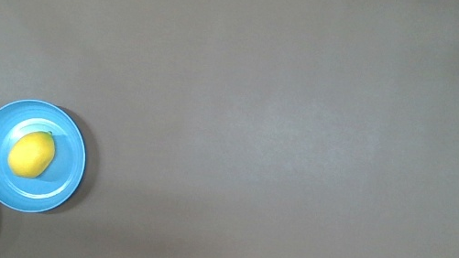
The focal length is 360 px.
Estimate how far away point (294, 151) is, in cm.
61.7
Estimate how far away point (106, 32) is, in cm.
62.6
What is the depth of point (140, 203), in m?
0.64
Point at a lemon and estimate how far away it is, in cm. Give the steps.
Pixel: (31, 155)
Endpoints: (31, 133), (31, 177)
Size in pixels = 177 - 133 = 44 px
Real size: about 7.7 cm
Depth = focal length * real size / size in pixels = 360 * 7.7 / 44 = 63.0 cm
